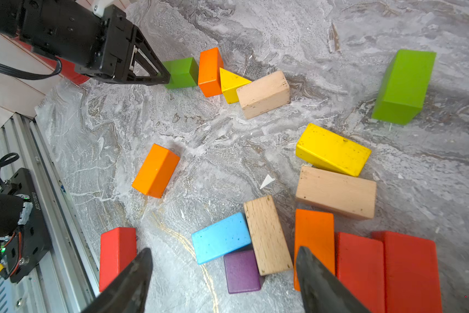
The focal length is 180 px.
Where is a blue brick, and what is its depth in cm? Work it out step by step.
Pixel: (226, 236)
Opposite edges: (194, 249), (246, 227)
Span in pixels = sqrt((246 - 194)^2 + (249 - 227)^2) = 56 px
Actual span ≈ 5.7 cm
Depth = focal length * actual span / span in pixels = 180 * 5.7 / 56 = 18.3 cm
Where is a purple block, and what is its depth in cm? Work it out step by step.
Pixel: (242, 274)
Opposite edges: (226, 274), (258, 269)
Span in pixels = sqrt((258 - 226)^2 + (274 - 269)^2) = 32 px
Actual span ≈ 3.0 cm
Depth = focal length * actual span / span in pixels = 180 * 3.0 / 32 = 16.9 cm
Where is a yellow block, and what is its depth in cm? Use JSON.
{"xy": [335, 154], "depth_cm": 17.4}
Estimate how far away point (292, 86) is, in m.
0.245
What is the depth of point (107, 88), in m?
0.384
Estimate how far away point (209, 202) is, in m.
0.226
